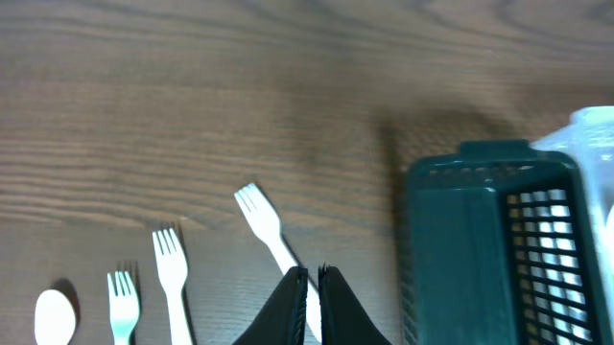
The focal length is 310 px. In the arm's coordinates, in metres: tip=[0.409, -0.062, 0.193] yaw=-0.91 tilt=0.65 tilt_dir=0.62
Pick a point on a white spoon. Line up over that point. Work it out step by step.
White spoon: pixel (54, 312)
Going straight down, the gripper lands at: (301, 249)
Error right in the picture ≈ -0.219 m
Error up in the picture ≈ -0.057 m
Picture right, in the arm's axes = (cos(yaw), sin(yaw)) = (cos(-0.91), sin(-0.91)) = (0.614, -0.790)
Picture up, in the arm's axes = (-sin(yaw), cos(yaw)) = (0.790, 0.614)
Move = error right × picture right + error up × picture up = -0.219 × (0.614, -0.790) + (-0.057) × (0.790, 0.614) = (-0.179, 0.138) m
Target = tip + move = (0.409, -0.062) + (-0.179, 0.138) = (0.230, 0.076) m
Length of the move = √((-0.179)² + 0.138²) = 0.226 m
Lined up already (within 0.02 m)? 0.226 ≥ 0.02, so no
